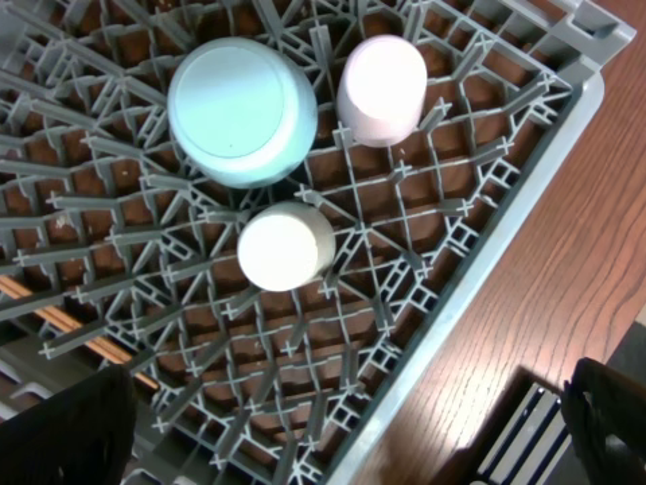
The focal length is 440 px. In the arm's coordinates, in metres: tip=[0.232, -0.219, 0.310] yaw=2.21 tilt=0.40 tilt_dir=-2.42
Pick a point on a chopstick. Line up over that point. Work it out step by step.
Chopstick: pixel (61, 321)
Going straight down, the gripper lands at: (356, 269)
Offset right in the image ≈ -0.281 m
Offset up in the image ≈ -0.053 m
Image right, in the arm's axes = (cos(yaw), sin(yaw)) = (cos(2.21), sin(2.21)) = (-0.597, 0.803)
Image up, in the arm's axes = (-sin(yaw), cos(yaw)) = (-0.803, -0.597)
Move = offset right × image right + offset up × image up = -0.281 × (-0.597, 0.803) + (-0.053) × (-0.803, -0.597) = (0.210, -0.194) m
Target = tip + move = (0.232, -0.219) + (0.210, -0.194) = (0.442, -0.413) m
Distance to move = √(0.210² + (-0.194)²) = 0.286 m
Lined up before the move (within 0.02 m)? 0.286 ≥ 0.02, so no
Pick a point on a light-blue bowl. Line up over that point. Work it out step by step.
Light-blue bowl: pixel (241, 93)
Going straight down, the gripper lands at: (356, 269)
Offset right in the image ≈ -0.084 m
Offset up in the image ≈ 0.136 m
Image right, in the arm's axes = (cos(yaw), sin(yaw)) = (cos(2.21), sin(2.21)) = (-0.597, 0.803)
Image up, in the arm's axes = (-sin(yaw), cos(yaw)) = (-0.803, -0.597)
Move = offset right × image right + offset up × image up = -0.084 × (-0.597, 0.803) + 0.136 × (-0.803, -0.597) = (-0.059, -0.149) m
Target = tip + move = (0.232, -0.219) + (-0.059, -0.149) = (0.173, -0.368) m
Distance to move = √((-0.059)² + (-0.149)²) = 0.160 m
Lined up before the move (within 0.02 m)? 0.160 ≥ 0.02, so no
